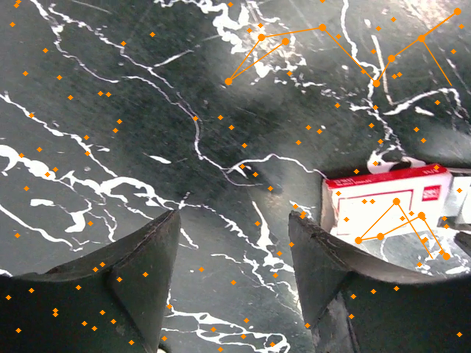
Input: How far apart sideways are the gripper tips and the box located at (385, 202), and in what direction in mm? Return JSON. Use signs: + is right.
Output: {"right_mm": 85}
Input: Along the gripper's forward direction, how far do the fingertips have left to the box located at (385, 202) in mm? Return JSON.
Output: {"estimate_mm": 12}
